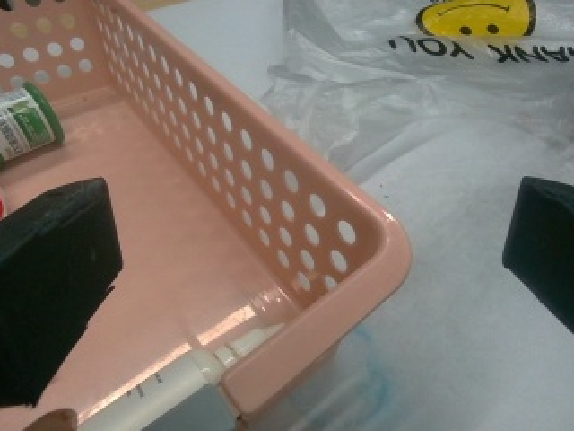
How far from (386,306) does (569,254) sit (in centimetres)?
12.5

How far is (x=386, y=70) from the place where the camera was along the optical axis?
33.0 cm

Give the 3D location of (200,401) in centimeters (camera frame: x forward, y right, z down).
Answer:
(8.1, -1.8, 3.8)

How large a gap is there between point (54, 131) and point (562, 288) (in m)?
0.27

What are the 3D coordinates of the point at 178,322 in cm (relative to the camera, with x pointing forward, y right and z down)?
(17.9, -5.0, 4.9)

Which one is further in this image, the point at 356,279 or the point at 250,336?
the point at 250,336

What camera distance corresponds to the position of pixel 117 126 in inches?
10.67

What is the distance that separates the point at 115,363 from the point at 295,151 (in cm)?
11.8

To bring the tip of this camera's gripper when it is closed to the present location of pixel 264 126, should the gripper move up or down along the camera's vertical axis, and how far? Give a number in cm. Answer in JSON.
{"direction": "up", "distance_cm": 2.8}

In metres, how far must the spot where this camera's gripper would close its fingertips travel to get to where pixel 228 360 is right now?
0.07

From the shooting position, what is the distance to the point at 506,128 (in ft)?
0.93

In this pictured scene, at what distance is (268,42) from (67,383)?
31.3cm

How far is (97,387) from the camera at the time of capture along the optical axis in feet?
0.52

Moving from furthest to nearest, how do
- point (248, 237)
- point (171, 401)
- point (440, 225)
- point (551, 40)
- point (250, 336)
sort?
point (551, 40), point (440, 225), point (248, 237), point (250, 336), point (171, 401)

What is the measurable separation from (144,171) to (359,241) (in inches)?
6.52

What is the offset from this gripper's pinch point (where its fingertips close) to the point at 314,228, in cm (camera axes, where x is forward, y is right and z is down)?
(3.7, 0.4, 1.0)

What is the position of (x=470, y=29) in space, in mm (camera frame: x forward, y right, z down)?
(387, 185, -187)

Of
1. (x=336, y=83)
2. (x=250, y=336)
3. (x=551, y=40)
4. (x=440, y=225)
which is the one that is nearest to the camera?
(x=250, y=336)

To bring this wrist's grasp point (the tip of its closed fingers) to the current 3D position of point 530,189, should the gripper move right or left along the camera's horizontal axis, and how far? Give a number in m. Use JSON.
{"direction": "right", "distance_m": 0.041}

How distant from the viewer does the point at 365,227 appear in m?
0.12

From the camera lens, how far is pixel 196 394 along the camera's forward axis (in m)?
0.08

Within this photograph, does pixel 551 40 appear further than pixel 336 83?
Yes

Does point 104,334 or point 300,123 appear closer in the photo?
point 104,334

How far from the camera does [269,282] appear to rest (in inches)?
7.58

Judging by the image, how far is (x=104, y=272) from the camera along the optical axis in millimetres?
76

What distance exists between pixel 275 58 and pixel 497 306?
26.2cm

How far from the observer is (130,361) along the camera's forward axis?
166 millimetres
